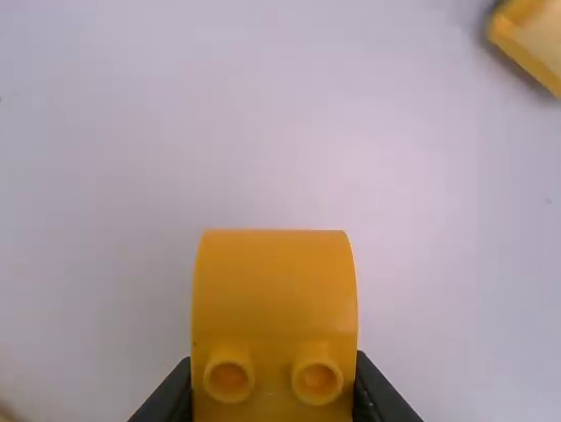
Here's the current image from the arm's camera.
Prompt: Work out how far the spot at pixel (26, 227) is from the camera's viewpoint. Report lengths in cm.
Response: 20.1

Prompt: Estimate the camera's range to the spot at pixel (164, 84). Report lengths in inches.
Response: 8.0

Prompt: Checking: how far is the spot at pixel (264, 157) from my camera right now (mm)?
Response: 203

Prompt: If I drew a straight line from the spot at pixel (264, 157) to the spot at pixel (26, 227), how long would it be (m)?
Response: 0.126

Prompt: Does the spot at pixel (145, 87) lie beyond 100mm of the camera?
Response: yes

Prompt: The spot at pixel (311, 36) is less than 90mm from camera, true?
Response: no

